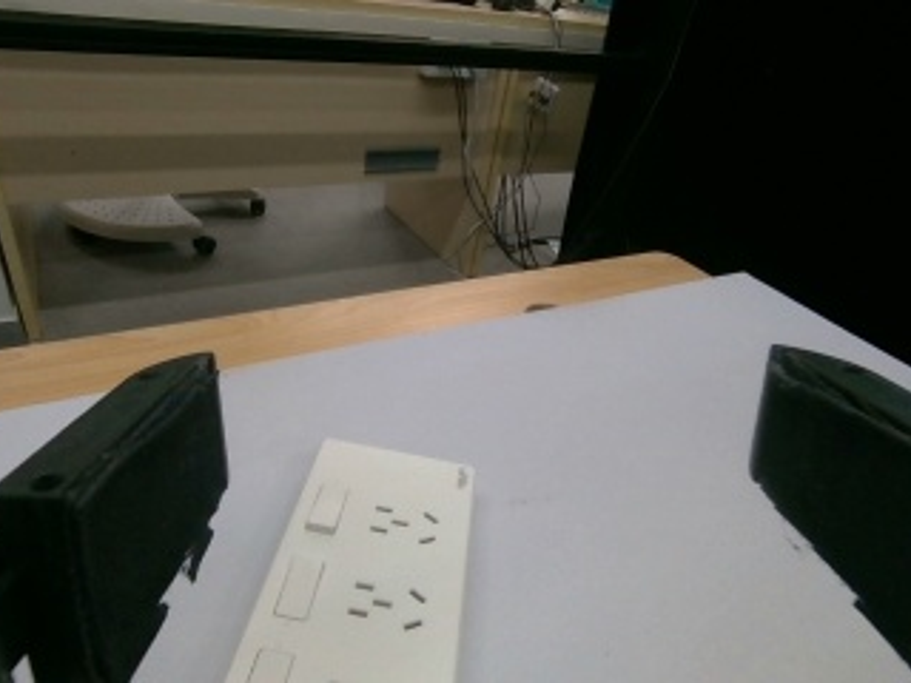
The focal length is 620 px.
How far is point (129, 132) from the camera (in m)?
1.265
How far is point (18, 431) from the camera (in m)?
0.340
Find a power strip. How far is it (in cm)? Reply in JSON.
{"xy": [354, 618], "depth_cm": 25.0}
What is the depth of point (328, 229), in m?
2.101
